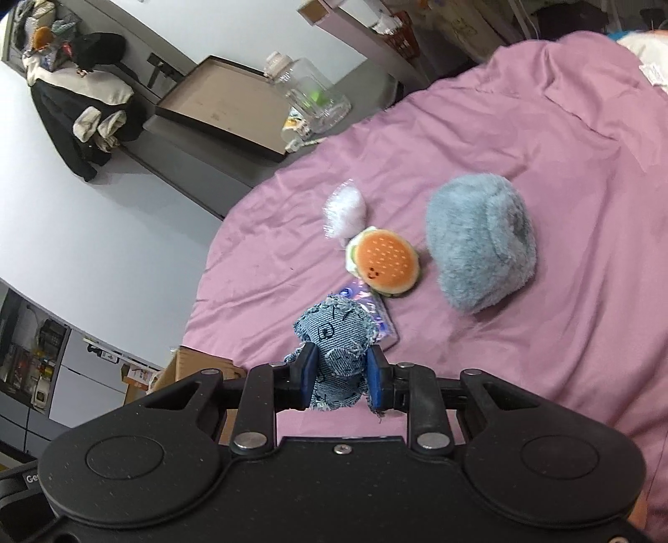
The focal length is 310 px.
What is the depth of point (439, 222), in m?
0.20
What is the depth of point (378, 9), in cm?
62.0
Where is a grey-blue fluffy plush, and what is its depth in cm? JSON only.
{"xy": [481, 242], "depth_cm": 17.3}
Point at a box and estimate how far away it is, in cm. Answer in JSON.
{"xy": [223, 98], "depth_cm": 80.0}
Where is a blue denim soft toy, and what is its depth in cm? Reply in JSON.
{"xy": [342, 331], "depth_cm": 12.9}
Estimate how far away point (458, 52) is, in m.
0.70
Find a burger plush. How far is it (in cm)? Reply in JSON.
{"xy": [379, 257], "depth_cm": 25.8}
